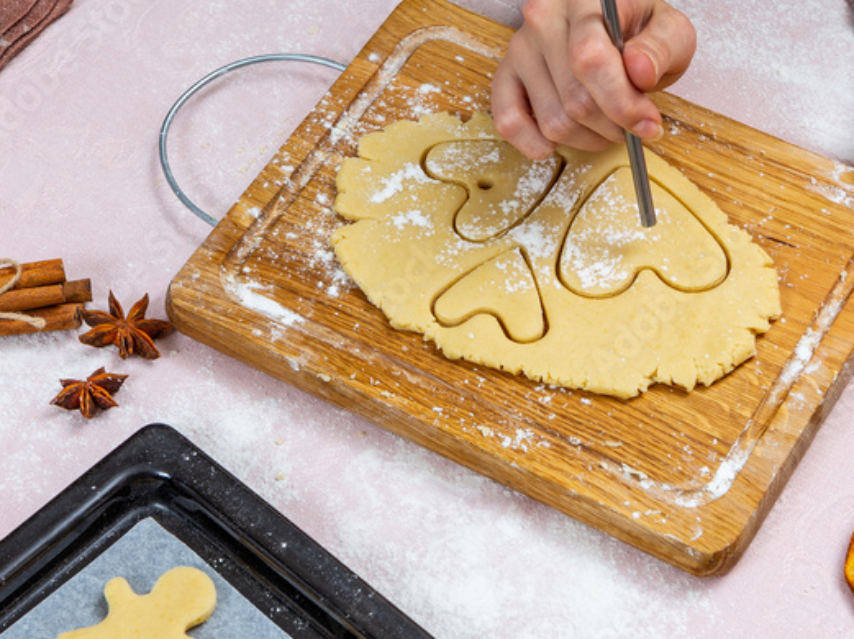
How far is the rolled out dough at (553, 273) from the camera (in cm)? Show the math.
Opposite edges: (336, 203), (779, 313)
True size ≈ 18.2 cm
Size in the image = √((779 − 336)² + (313 − 203)²) = 456 px
Focal length ≈ 2180 px
Depth = focal length × true size / size in the image = 2180 × 18.2 / 456 = 87.0 cm
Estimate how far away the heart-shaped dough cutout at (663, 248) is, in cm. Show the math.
Opposite edges: (558, 262), (728, 262)
True size ≈ 6.8 cm
Size in the image = 728 − 558 = 170 px
Depth = focal length × true size / size in the image = 2180 × 6.8 / 170 = 87.2 cm
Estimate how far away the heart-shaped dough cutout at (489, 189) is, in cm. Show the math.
Opposite edges: (422, 164), (561, 164)
True size ≈ 5.7 cm
Size in the image = 561 − 422 = 139 px
Depth = focal length × true size / size in the image = 2180 × 5.7 / 139 = 89.4 cm
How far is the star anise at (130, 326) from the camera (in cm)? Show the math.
Opposite edges: (85, 322), (169, 322)
True size ≈ 3.4 cm
Size in the image = 169 − 85 = 84 px
Depth = focal length × true size / size in the image = 2180 × 3.4 / 84 = 88.2 cm
